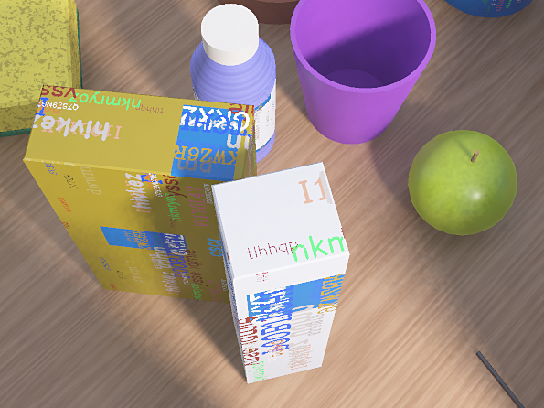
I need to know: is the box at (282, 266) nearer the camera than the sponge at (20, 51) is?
Yes.
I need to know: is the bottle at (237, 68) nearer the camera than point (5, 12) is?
Yes.
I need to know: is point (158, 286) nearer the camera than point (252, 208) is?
No.
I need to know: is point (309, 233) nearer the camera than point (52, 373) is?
Yes.
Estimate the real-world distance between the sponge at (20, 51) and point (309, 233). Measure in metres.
Straight line: 0.293 meters.
